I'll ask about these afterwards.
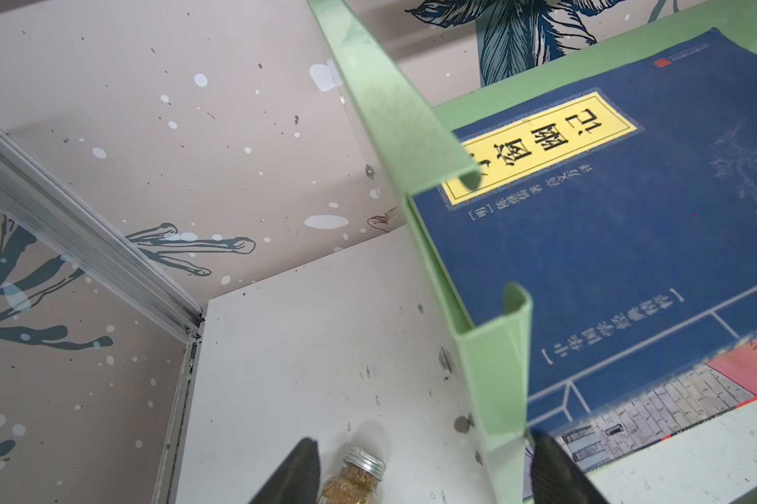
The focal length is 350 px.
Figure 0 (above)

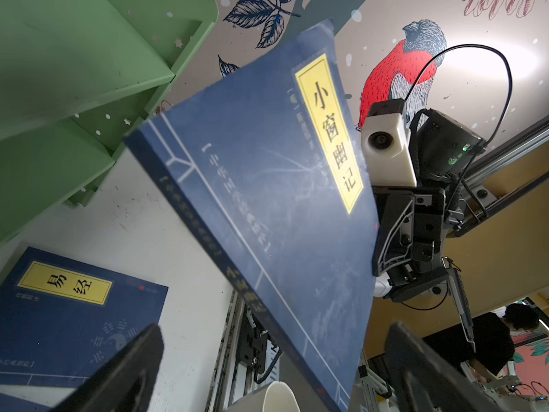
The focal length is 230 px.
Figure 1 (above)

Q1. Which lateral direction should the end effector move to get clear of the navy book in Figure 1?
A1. Right.

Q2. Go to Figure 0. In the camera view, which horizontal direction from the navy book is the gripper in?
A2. Left.

